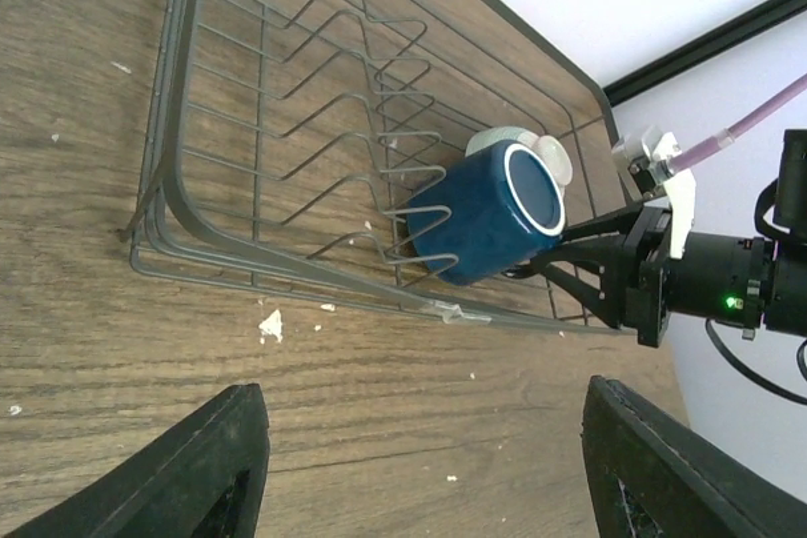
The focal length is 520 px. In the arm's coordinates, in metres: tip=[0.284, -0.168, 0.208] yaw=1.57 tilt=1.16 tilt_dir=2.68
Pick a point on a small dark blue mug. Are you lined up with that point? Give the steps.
Small dark blue mug: at (501, 195)
Spot straight below the gripper: (90, 476)
Offset right in the picture ≈ 0.164 m
Offset up in the picture ≈ 0.165 m
Picture right, in the arm's axes = (cos(yaw), sin(yaw)) = (cos(1.57), sin(1.57)) = (0.001, 1.000)
Picture up, in the arm's axes = (-sin(yaw), cos(yaw)) = (-1.000, 0.001)
Move = offset right × picture right + offset up × picture up = 0.164 × (0.001, 1.000) + 0.165 × (-1.000, 0.001) = (-0.165, 0.164) m
Goal = tip + move = (0.284, -0.168) + (-0.165, 0.164) = (0.119, -0.004) m
Length of the move = √((-0.165)² + 0.164²) = 0.233 m
Lined up (within 0.02 m)? 0.233 ≥ 0.02, so no
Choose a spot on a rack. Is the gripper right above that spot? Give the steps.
Rack: at (332, 71)
Spot straight below the gripper: (90, 476)
Offset right in the picture ≈ 0.090 m
Offset up in the picture ≈ 0.296 m
Picture right, in the arm's axes = (cos(yaw), sin(yaw)) = (cos(1.57), sin(1.57)) = (0.001, 1.000)
Picture up, in the arm's axes = (-sin(yaw), cos(yaw)) = (-1.000, 0.001)
Move = offset right × picture right + offset up × picture up = 0.090 × (0.001, 1.000) + 0.296 × (-1.000, 0.001) = (-0.296, 0.090) m
Goal = tip + move = (0.284, -0.168) + (-0.296, 0.090) = (-0.012, -0.078) m
Length of the move = √((-0.296)² + 0.090²) = 0.309 m
Lined up (within 0.02 m)? 0.309 ≥ 0.02, so no
